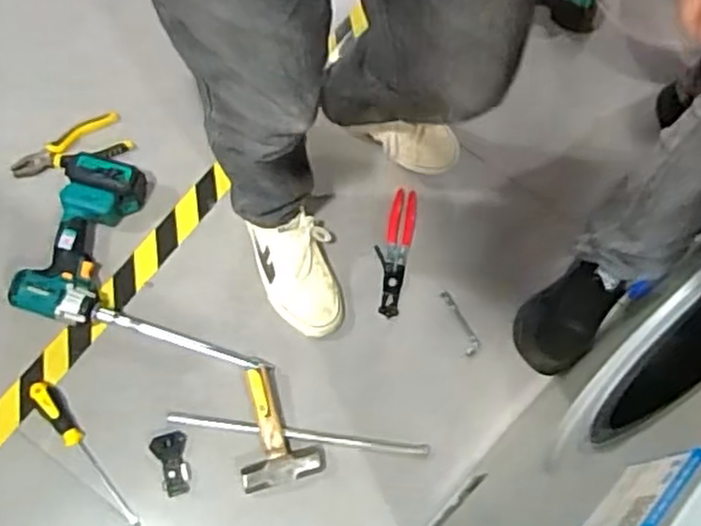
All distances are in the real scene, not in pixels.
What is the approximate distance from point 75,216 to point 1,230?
0.550ft

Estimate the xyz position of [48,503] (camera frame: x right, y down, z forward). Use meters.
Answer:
(-0.420, 0.335, 0.987)

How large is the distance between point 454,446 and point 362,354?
18.8cm

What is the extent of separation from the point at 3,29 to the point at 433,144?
807 mm

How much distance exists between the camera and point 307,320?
104.6cm

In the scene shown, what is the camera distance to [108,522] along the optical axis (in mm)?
1000

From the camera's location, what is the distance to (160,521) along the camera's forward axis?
0.970m

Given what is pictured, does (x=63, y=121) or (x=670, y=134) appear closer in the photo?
(x=670, y=134)

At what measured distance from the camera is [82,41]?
1325mm

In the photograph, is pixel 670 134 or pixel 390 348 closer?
pixel 670 134

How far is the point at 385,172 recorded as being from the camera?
1.166m

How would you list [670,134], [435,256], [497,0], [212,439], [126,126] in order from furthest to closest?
[126,126] > [435,256] > [212,439] > [670,134] > [497,0]

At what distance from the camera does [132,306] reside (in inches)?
42.57

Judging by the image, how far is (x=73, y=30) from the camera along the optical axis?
1330 mm

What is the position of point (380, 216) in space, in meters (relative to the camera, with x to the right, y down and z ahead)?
(0.049, -0.075, 1.169)

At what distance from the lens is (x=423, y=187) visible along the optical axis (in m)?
1.203

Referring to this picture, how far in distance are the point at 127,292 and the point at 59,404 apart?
0.628ft

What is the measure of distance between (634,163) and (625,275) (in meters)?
0.357

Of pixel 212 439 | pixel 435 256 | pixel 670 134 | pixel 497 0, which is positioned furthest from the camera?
pixel 435 256

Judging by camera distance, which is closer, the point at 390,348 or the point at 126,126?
the point at 390,348

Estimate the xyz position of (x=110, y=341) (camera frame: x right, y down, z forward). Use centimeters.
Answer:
(-35.6, 11.7, 105.8)

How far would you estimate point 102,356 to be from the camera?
3.440 feet

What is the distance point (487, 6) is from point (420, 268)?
567 millimetres
